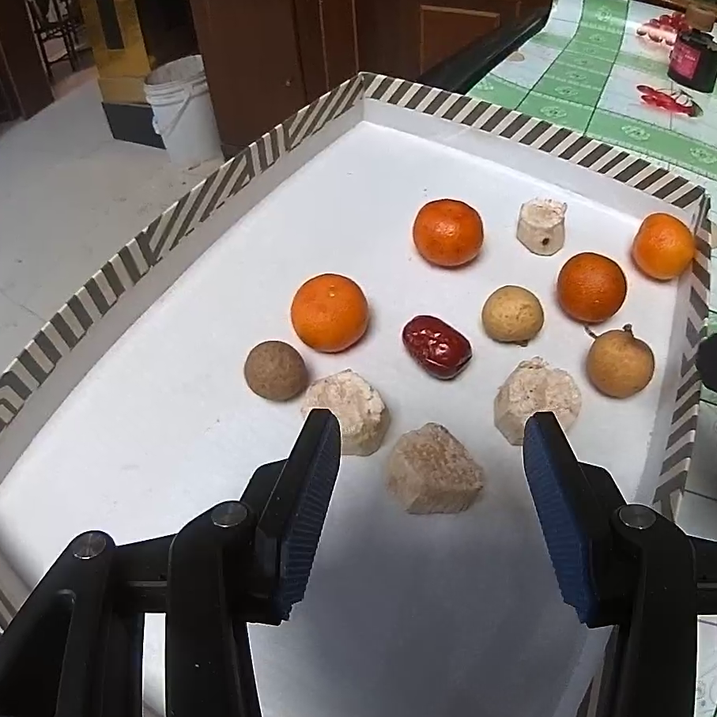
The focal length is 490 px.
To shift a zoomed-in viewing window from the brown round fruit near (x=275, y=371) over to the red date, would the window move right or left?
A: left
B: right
B
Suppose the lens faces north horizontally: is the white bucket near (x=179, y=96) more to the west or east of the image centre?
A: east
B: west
B
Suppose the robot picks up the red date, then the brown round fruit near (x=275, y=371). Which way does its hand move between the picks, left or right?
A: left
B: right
A
